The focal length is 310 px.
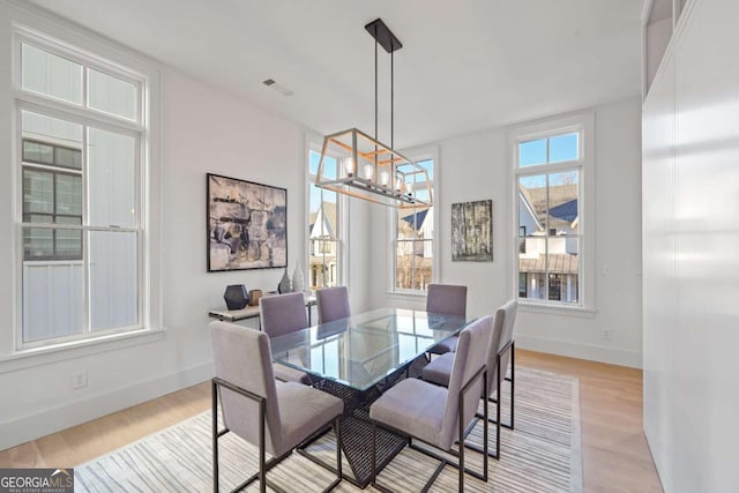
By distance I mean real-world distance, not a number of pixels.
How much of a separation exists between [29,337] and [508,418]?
12.0 feet

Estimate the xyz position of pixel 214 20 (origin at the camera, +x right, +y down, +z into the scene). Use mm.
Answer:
(-1155, -1683, 2328)

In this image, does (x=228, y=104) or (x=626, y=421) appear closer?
(x=626, y=421)

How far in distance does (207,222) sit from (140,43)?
159 cm

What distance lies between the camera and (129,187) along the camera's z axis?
281cm

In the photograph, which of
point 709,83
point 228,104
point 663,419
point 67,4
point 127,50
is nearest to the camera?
point 709,83

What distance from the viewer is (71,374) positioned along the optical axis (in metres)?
2.39

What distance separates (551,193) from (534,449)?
319 cm

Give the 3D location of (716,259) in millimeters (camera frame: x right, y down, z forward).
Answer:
(1309, 48, 1181)

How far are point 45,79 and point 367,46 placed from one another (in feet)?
8.10

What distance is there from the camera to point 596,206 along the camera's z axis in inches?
149

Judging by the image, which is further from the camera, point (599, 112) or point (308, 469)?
point (599, 112)

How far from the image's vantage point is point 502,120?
4.14 m

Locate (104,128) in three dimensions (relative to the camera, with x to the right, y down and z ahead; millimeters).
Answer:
(-2237, -994, 2643)

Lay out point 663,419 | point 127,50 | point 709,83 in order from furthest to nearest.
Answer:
point 127,50
point 663,419
point 709,83

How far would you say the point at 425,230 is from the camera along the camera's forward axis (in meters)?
5.26

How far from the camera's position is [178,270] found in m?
3.05

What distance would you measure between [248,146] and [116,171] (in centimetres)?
133

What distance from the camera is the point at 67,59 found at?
245 centimetres

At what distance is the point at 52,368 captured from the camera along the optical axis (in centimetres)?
231

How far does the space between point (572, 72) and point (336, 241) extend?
3.61 m

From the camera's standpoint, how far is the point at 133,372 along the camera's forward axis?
2721mm

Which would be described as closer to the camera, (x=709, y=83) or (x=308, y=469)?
(x=709, y=83)
